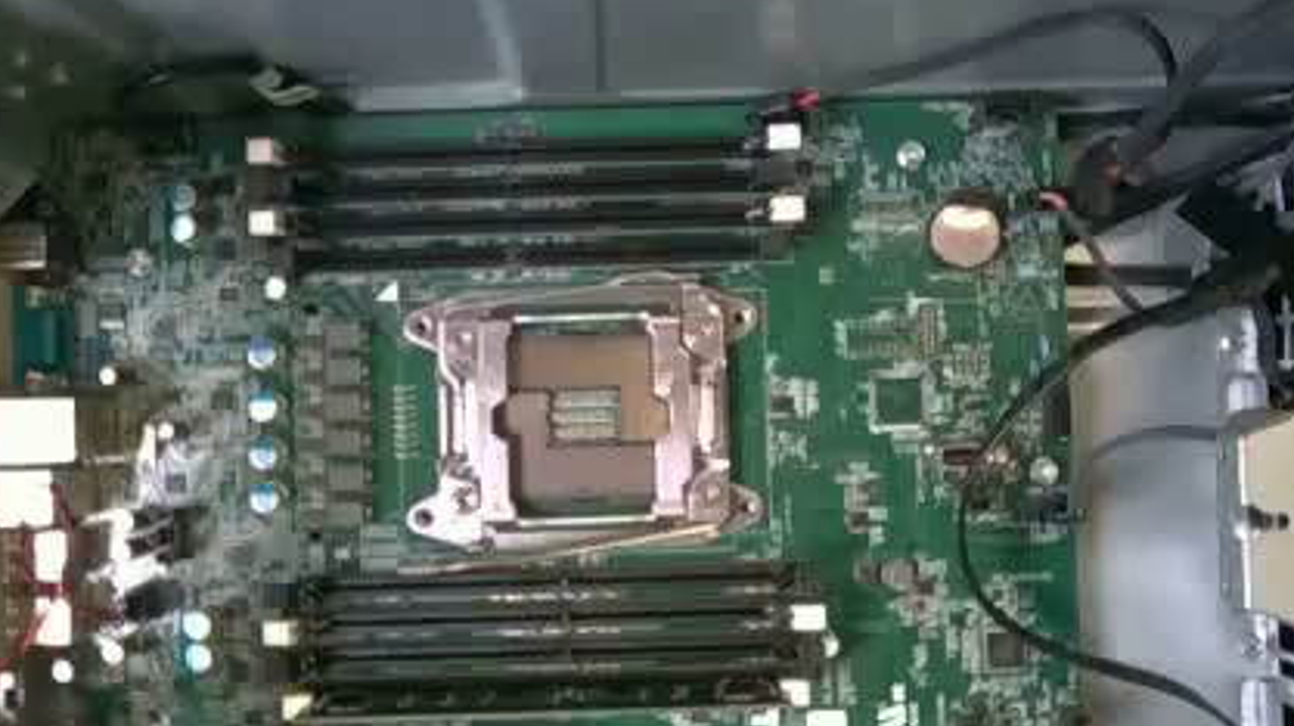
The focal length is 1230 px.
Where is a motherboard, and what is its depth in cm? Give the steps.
Position in the image: (529, 451)
Edge pixels: (89, 579), (1064, 477)
Size in the image = sqrt((1064 - 89)^2 + (579 - 477)^2) = 980 px
Real size ≈ 28.5 cm
Depth = focal length * real size / size in the image = 1230 * 28.5 / 980 = 35.8 cm
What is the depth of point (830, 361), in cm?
35.7
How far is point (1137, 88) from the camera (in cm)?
34.4
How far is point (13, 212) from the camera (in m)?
0.338
